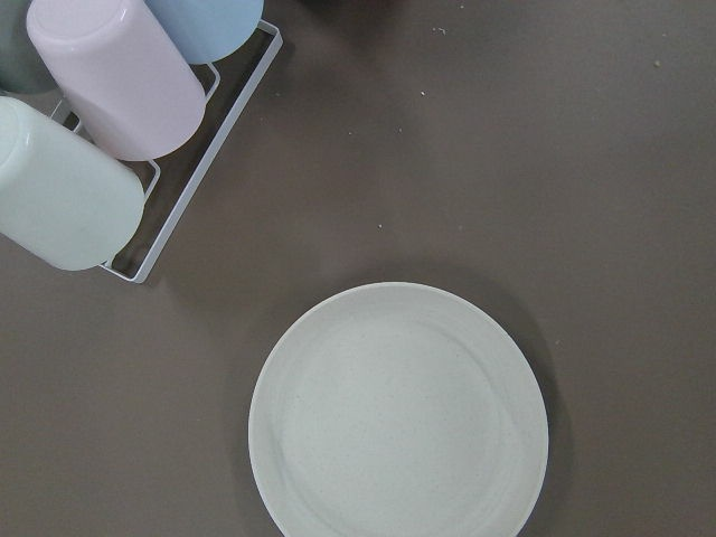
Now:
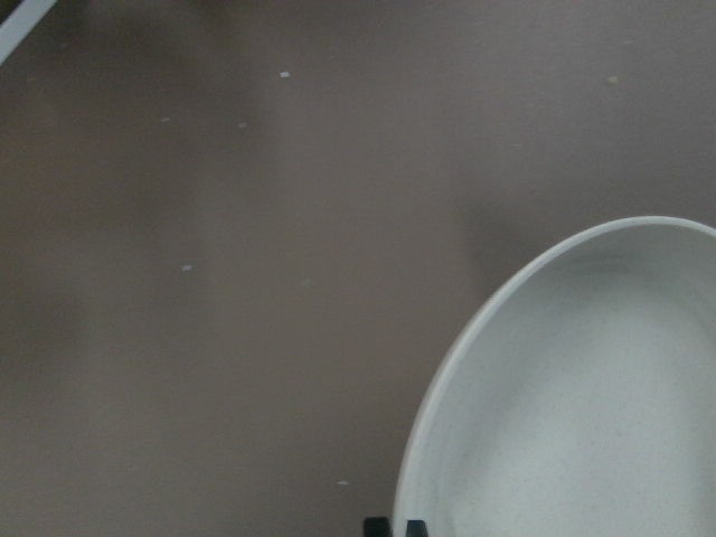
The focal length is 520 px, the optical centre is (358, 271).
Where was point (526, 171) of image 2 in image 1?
[565, 150]
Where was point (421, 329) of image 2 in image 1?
[506, 262]
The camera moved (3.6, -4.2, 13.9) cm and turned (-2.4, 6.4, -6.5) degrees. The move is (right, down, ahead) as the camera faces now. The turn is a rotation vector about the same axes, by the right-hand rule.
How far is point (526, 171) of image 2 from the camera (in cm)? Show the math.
In image 1: (565, 150)
Lens distortion: small
With the camera's turn undone = (565, 150) rotated by (2.4, -6.4, 6.5) degrees = (515, 152)
Disparity in y = 152 − 171 = -19 px
Pixels from centre = 152 − 271 = -119 px
Depth = (focal length × move down − pixels from centre × move ahead) ÷ disparity = (520 × (-4.2) − (-119) × 13.9) ÷ (-19) = (-2184 − (-1654.1)) ÷ (-19) = -529.9 ÷ (-19) = 27.9 cm
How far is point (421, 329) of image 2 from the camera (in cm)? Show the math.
In image 1: (506, 262)
Lens distortion: small
With the camera's turn undone = (506, 262) rotated by (2.4, -6.4, 6.5) degrees = (446, 254)
Disparity in y = 254 − 329 = -75 px
Pixels from centre = 254 − 271 = -17 px
Depth = (focal length × move down − pixels from centre × move ahead) ÷ disparity = (520 × (-4.2) − (-17) × 13.9) ÷ (-75) = (-2184 − (-236.3)) ÷ (-75) = -1947.7 ÷ (-75) = 26.0 cm
